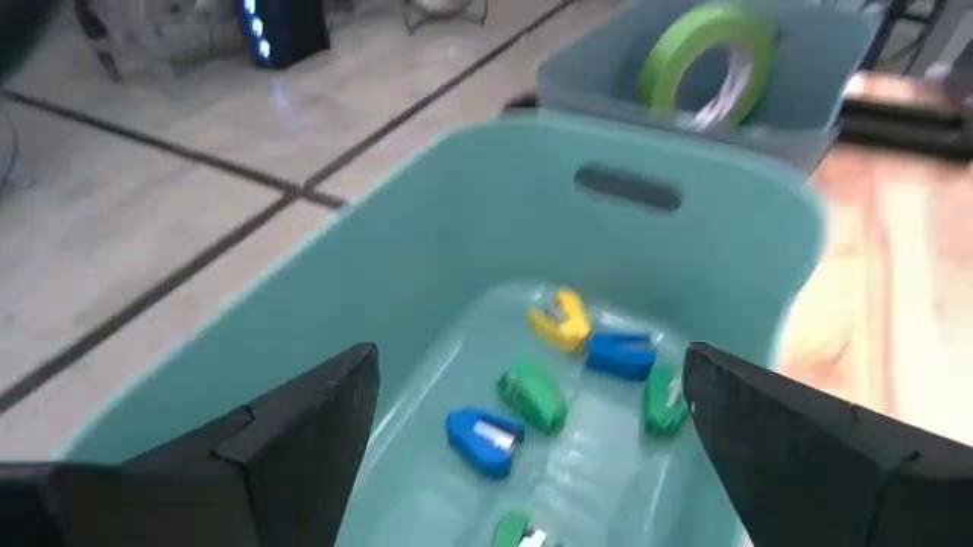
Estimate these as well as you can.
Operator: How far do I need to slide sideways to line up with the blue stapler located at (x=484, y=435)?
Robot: 0.5 inches left
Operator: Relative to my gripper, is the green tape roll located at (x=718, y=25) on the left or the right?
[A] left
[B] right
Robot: [B] right
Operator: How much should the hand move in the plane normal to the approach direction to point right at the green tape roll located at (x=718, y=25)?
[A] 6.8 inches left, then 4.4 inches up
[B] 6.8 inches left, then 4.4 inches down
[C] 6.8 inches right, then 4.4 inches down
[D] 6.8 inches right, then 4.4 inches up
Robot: [D] 6.8 inches right, then 4.4 inches up
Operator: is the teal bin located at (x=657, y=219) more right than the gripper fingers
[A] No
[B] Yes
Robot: [B] Yes
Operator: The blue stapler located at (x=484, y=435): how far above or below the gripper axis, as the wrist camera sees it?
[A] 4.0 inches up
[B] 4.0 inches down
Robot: [B] 4.0 inches down
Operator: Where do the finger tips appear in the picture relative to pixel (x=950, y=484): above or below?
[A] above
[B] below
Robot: [A] above
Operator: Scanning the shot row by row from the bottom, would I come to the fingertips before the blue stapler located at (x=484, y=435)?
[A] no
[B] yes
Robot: [A] no
